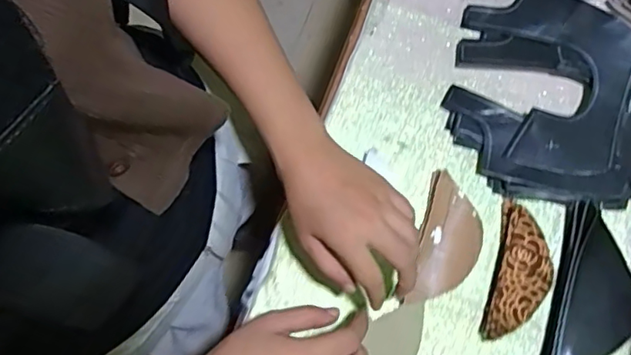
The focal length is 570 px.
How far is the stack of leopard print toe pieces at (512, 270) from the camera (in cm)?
50.2
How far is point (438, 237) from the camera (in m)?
0.51
